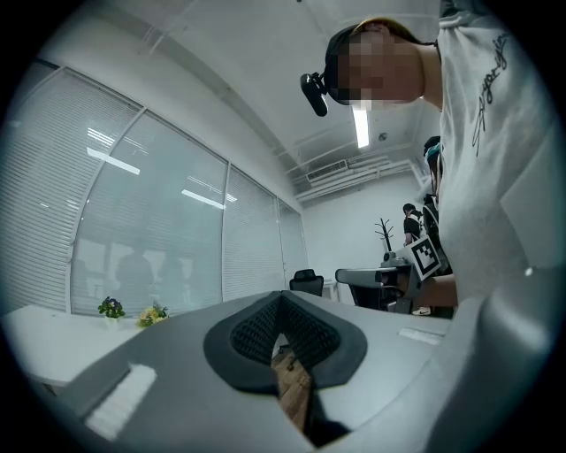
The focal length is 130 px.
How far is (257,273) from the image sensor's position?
1437mm

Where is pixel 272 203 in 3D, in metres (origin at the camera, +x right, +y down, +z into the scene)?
(-0.171, -0.357, 2.147)

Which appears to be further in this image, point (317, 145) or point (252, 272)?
point (317, 145)

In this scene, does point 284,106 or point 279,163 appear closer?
point 284,106

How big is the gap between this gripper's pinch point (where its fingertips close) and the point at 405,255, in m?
0.216

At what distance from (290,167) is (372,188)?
1.966m

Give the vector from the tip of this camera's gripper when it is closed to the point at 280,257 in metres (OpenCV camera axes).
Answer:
(-0.046, 0.438, 1.829)

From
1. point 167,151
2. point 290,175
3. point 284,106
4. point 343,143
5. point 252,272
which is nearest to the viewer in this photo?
point 167,151

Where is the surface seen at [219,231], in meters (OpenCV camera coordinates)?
(-0.590, 0.061, 1.166)

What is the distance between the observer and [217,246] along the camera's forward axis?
43.66 inches

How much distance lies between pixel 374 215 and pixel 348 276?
2.926 m

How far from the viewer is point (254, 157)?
1942 millimetres

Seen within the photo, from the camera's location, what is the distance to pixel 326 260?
268.9 cm

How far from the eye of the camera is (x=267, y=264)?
1.631 m

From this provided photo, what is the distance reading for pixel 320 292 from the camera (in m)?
1.637

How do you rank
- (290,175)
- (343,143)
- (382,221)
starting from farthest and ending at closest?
(290,175), (343,143), (382,221)

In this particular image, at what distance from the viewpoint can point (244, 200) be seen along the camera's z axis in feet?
5.120

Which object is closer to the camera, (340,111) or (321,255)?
(340,111)

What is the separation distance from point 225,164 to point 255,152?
795mm

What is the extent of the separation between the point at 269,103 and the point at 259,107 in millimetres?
158

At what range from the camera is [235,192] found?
4.774 feet

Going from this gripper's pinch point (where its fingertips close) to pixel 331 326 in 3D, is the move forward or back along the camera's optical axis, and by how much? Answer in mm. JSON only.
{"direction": "back", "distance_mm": 53}

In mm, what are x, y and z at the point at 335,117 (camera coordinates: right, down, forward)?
(904, -1865, 1845)

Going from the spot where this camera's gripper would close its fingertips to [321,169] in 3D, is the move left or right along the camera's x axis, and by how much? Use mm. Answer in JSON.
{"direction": "right", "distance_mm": 772}

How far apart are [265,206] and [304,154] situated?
1607mm

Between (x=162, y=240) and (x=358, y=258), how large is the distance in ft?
9.598

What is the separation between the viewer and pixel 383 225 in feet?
7.303
